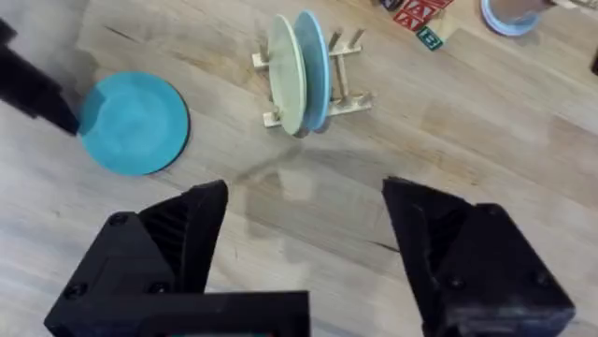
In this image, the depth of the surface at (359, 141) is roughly 41 centimeters.
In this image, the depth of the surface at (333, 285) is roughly 41 centimeters.
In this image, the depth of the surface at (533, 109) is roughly 44 centimeters.
